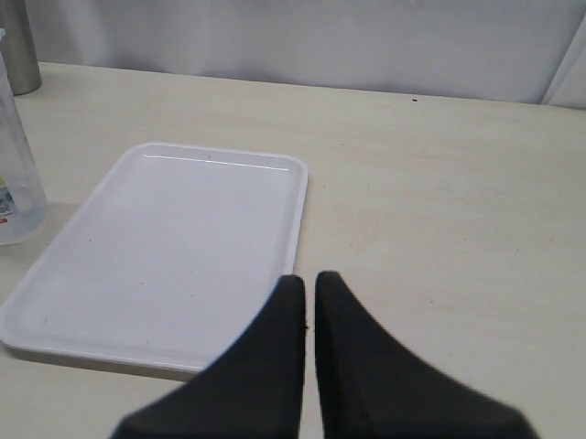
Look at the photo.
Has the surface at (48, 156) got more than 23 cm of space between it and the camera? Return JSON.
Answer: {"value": true}
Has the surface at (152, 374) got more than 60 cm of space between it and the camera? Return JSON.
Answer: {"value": false}
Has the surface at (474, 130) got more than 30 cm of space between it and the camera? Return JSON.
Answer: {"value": true}
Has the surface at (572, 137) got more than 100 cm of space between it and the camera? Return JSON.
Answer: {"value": false}
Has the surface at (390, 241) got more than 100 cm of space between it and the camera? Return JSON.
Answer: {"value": false}
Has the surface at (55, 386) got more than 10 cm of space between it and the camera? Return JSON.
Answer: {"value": true}
